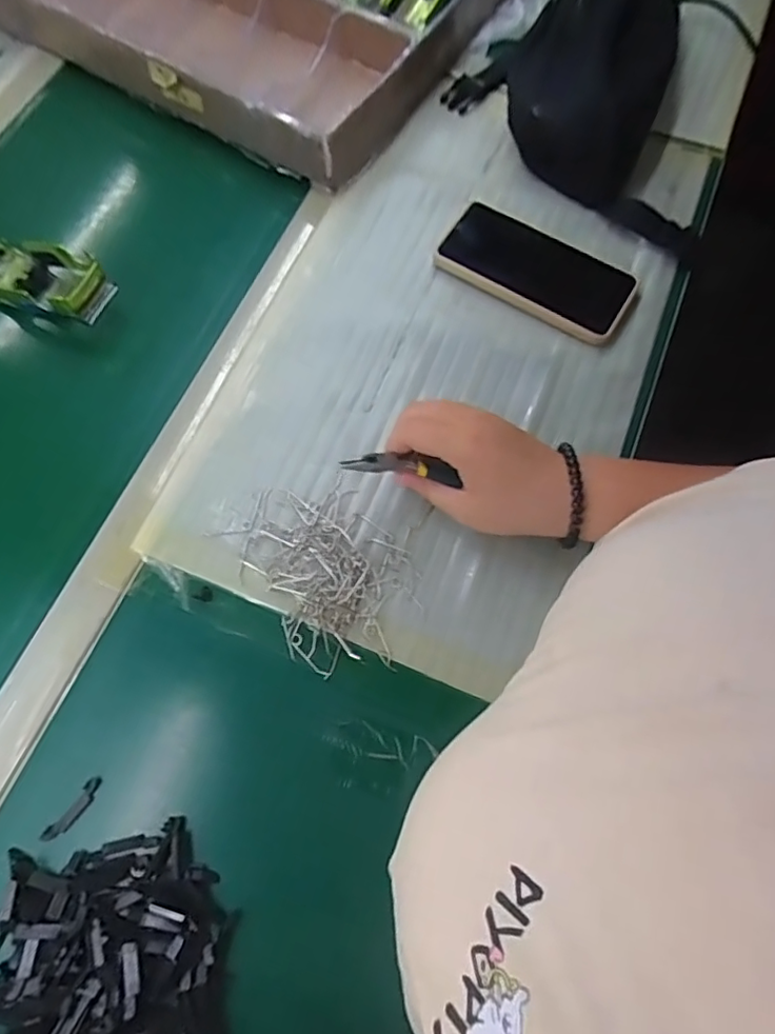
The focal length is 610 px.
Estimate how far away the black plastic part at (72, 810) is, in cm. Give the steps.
Opposite edges: (101, 778), (46, 841)
Physical size across the view ~ 5.2 cm
Size in the image = sqrt((101 - 46)**2 + (841 - 778)**2) = 84 px
Distance = focal length * physical size / size in the image = 610 * 5.2 / 84 = 37.8 cm
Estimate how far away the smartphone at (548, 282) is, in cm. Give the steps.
Opposite edges: (450, 230), (624, 317)
Physical size across the view ~ 16.4 cm
Size in the image = sqrt((624 - 450)**2 + (317 - 230)**2) = 195 px
Distance = focal length * physical size / size in the image = 610 * 16.4 / 195 = 51.3 cm
